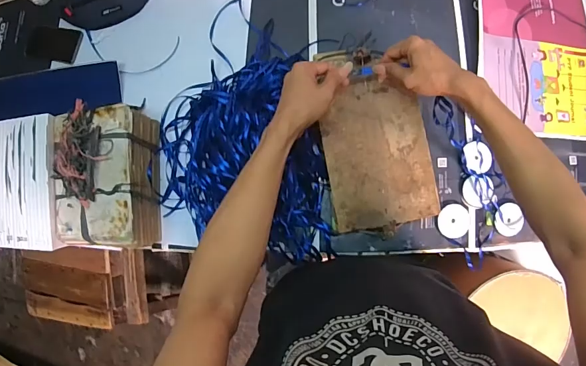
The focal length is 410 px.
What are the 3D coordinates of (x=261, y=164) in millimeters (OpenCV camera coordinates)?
(-36, -21, 470)

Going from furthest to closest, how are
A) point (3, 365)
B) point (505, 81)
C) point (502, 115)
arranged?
point (3, 365) → point (505, 81) → point (502, 115)

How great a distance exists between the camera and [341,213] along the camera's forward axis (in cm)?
60.3

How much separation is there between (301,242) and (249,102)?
10.29 inches

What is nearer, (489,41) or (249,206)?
(249,206)

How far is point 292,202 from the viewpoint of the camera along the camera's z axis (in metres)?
0.69

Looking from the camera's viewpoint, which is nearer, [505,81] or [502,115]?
[502,115]

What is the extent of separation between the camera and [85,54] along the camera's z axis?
808mm

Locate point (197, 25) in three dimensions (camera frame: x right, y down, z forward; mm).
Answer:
(-194, -312, 756)

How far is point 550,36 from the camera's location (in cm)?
67.7

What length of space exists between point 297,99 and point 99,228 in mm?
387

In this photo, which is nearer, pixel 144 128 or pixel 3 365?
pixel 144 128

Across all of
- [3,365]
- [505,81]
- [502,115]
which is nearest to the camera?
[502,115]

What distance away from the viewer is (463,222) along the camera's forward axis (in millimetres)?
690

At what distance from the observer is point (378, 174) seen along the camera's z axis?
0.60m

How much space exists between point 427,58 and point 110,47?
674 millimetres

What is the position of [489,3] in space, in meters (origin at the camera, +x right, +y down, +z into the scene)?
(0.397, -0.361, 0.698)

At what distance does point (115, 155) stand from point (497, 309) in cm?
90.5

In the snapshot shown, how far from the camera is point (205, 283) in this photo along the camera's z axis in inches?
15.72

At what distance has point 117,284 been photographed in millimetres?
985

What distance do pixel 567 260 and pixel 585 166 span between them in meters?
0.46

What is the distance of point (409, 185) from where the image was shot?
59.5cm

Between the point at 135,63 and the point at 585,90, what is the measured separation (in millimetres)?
947
